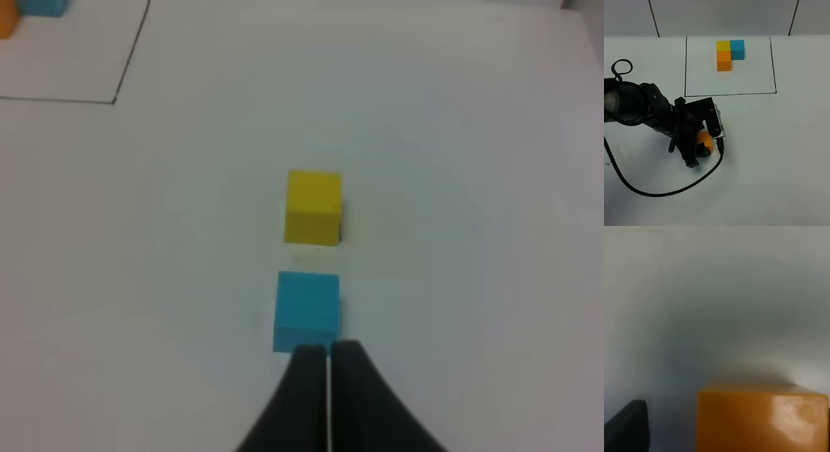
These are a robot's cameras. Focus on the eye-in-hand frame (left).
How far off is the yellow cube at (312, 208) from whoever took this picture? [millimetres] about 403 millimetres
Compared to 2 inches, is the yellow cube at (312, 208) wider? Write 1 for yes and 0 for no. 0
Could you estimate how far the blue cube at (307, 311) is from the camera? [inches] about 14.0 inches
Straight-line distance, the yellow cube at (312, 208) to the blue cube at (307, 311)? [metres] about 0.082 metres
